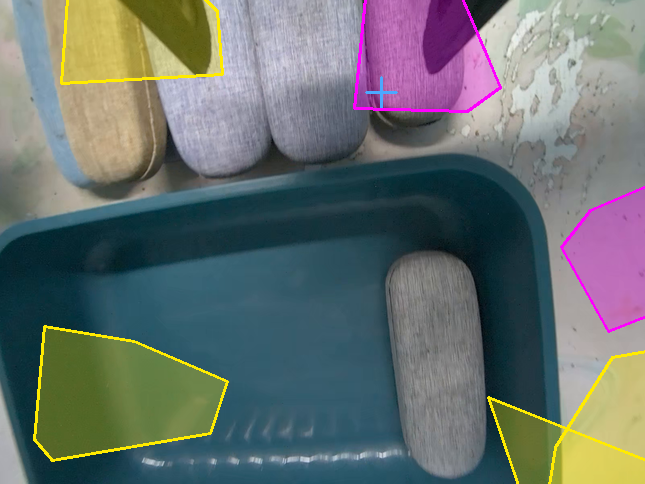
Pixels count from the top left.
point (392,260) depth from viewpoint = 217 mm
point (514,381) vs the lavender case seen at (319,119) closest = the lavender case seen at (319,119)
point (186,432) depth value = 254 mm
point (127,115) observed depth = 153 mm
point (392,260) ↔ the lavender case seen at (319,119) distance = 117 mm
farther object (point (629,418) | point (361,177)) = point (629,418)
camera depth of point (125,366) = 250 mm
